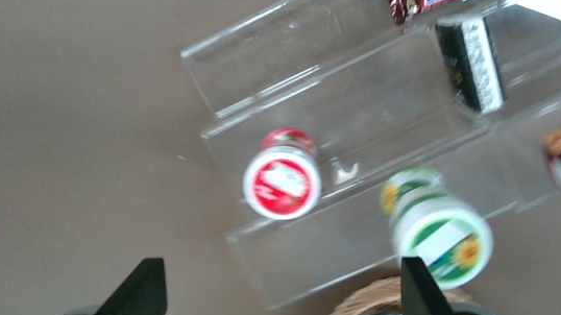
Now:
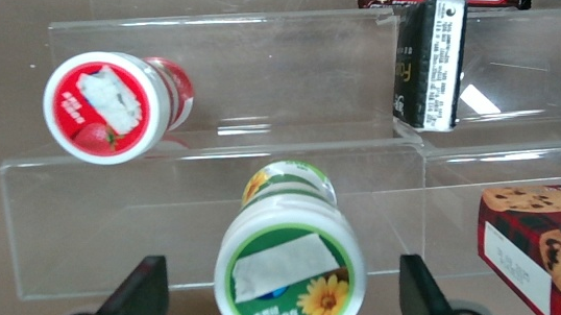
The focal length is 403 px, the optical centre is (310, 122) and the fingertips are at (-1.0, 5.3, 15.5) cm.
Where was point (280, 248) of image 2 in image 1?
[433, 235]
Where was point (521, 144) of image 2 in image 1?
out of view
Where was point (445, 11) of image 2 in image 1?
[471, 29]
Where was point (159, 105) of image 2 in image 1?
[314, 170]
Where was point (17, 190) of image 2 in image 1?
[246, 248]
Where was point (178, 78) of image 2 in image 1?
[303, 139]
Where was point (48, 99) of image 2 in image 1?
[249, 193]
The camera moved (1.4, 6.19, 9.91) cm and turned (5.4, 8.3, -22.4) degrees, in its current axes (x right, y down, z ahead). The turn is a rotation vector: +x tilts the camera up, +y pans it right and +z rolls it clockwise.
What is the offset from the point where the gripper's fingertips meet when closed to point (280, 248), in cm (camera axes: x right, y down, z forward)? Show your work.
Match in image 1: (433, 235)
Lens distortion: small
Corrected for the turn = (433, 235) rotated by (-5.4, -8.3, 22.4) degrees = (317, 301)
Parallax in y = 301 - 248 = 53 px
Pixels from centre = 301 - 122 = 179 px
Depth = (focal length × move down - pixels from centre × move ahead) / parallax = (403 × 6.19 - 179 × 9.91) / 53 = (2494.57 - 1773.89) / 53 = 720.68 / 53 = 13.6 cm
Right of the camera = (x - centre x) × depth / focal length = (280 - 310) × 13.6 / 403 = -1.0 cm
Down from the camera = (y - centre y) × depth / focal length = (248 - 122) × 13.6 / 403 = 4.3 cm
Offset = (right, down, depth) - fingertips = (-1.0, 4.3, 13.6) - (-1.0, 5.3, 15.5) = (0.0, -1.0, -1.9) cm
Is that point where the fingertips would close? maybe
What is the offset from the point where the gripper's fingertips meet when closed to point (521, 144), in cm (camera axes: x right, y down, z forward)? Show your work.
Match in image 1: out of view, so can't triangulate
Depth by eye ≈ 23.1 cm
Right of the camera = (x - centre x) × depth / focal length = (521 - 310) × 23.1 / 403 = 12.1 cm
Down from the camera = (y - centre y) × depth / focal length = (144 - 122) × 23.1 / 403 = 1.3 cm
Offset = (right, down, depth) - fingertips = (12.1, 1.3, 23.1) - (-1.0, 5.3, 15.5) = (13.1, -4.0, 7.6) cm
Is that point where the fingertips would close? no
